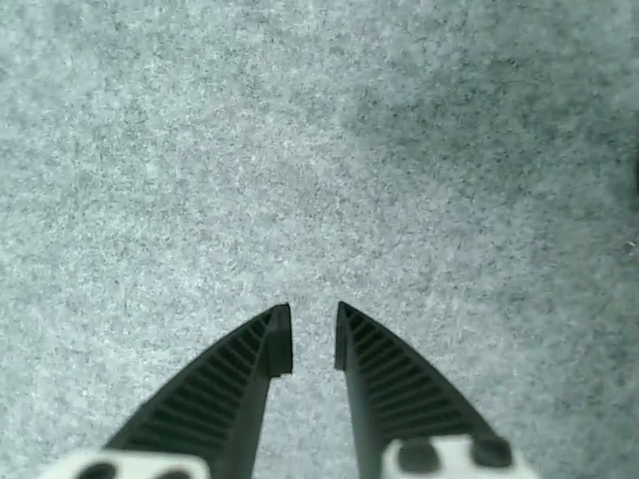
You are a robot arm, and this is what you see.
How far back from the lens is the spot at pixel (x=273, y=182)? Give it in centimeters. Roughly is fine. around 21cm
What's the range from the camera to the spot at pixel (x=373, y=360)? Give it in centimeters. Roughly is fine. around 10cm
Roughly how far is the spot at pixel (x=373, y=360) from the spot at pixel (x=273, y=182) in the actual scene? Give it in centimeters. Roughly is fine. around 12cm
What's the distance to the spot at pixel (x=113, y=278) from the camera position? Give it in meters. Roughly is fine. around 0.22m
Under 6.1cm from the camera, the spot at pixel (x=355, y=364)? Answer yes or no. no
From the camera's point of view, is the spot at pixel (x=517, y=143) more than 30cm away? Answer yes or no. no
